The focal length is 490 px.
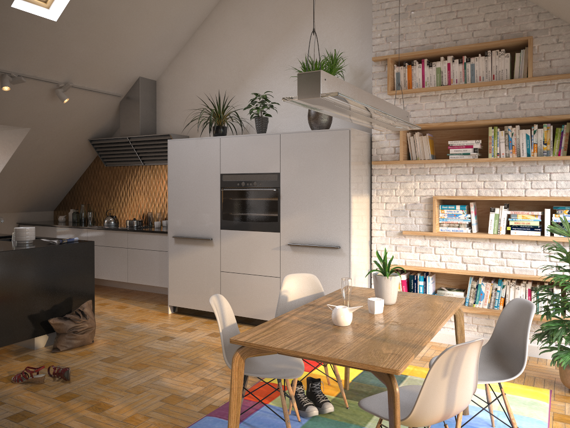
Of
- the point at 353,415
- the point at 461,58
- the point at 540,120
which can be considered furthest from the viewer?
the point at 461,58

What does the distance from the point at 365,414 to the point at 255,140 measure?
9.40ft

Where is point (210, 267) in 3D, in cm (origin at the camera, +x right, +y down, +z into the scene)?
(-81, 81, 536)

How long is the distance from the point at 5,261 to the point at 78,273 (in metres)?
0.75

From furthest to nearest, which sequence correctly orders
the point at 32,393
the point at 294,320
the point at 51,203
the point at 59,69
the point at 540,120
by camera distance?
the point at 51,203
the point at 59,69
the point at 540,120
the point at 32,393
the point at 294,320

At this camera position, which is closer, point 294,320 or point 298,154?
point 294,320

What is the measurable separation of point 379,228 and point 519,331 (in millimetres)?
2279

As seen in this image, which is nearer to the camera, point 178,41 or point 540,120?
point 540,120

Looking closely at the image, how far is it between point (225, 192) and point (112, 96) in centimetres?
240

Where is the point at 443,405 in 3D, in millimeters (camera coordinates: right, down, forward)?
(659, 880, 2045)

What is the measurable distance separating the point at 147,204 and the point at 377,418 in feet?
15.5

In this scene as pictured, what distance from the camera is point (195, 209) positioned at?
5459mm

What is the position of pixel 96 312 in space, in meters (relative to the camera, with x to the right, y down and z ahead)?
(-2.20, 1.39, 5.75)

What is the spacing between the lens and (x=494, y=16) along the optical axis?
4.39m

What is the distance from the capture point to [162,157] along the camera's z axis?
6.58m

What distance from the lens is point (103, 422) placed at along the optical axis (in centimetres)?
304

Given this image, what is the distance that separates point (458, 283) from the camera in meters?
4.84

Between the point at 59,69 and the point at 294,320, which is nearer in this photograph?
the point at 294,320

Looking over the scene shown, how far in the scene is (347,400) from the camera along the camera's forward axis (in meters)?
3.32

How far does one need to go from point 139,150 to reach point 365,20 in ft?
11.2

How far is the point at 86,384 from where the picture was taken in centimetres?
364

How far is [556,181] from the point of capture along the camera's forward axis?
4.17 m

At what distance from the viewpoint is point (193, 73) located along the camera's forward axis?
21.2 ft
